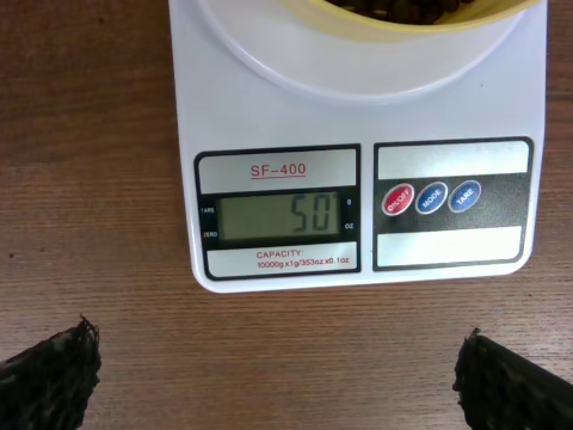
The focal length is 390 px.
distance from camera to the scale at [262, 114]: 156 mm
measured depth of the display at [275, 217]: 165 mm
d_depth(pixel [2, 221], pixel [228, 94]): 24 mm
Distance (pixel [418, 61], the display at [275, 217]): 82 mm
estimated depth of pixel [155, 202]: 181 mm
